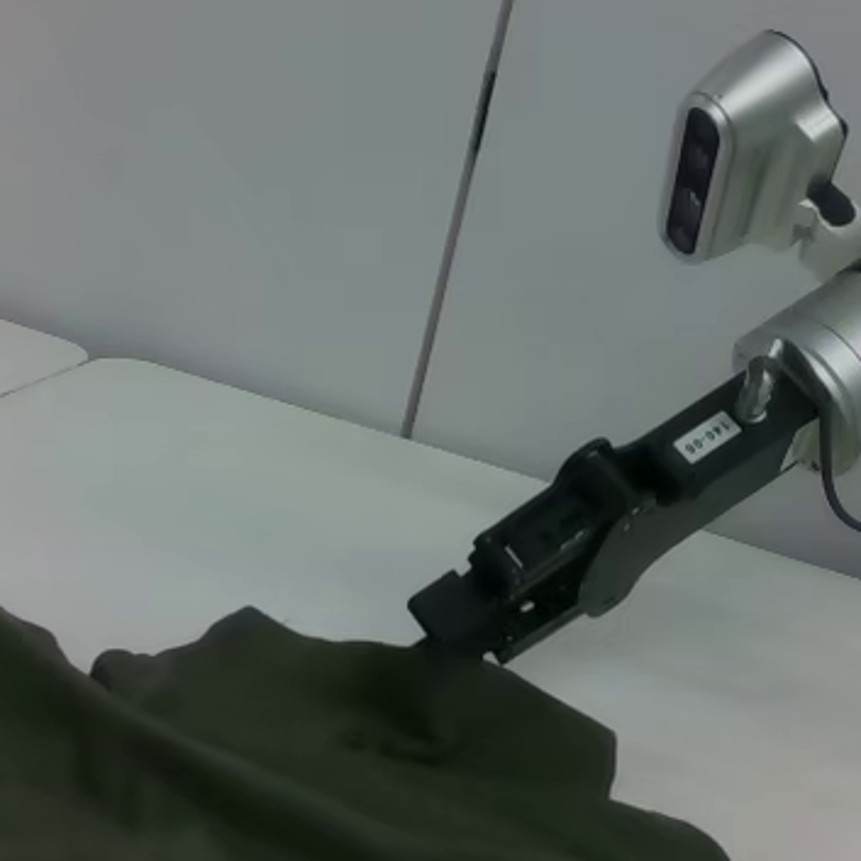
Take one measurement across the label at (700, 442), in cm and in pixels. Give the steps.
Real size ≈ 2.2 cm
Edge pixels: (681, 455), (732, 421)
Size in the image = √((732 − 681)² + (455 − 421)²) = 61 px
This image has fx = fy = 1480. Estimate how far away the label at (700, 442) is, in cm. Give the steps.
Distance = focal length × real size ÷ size in the image = 1480 × 2.2 ÷ 61 = 53.4 cm
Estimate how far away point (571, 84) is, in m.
0.76
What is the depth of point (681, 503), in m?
0.51
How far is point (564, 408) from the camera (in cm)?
79.3
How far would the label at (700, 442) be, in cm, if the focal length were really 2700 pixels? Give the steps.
Distance = focal length × real size ÷ size in the image = 2700 × 2.2 ÷ 61 = 97.4 cm
